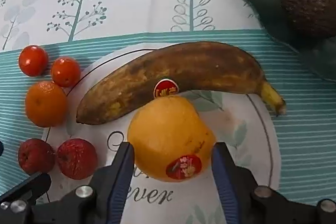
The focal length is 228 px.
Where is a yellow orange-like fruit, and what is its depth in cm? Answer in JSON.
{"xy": [171, 136], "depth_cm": 12.0}
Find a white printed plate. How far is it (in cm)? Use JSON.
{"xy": [255, 149], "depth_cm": 15.2}
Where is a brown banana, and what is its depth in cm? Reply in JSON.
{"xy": [171, 75], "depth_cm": 15.1}
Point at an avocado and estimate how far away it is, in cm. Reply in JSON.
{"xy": [314, 4], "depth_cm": 12.8}
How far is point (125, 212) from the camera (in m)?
0.153
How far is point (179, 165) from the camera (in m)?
0.118
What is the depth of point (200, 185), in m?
0.151
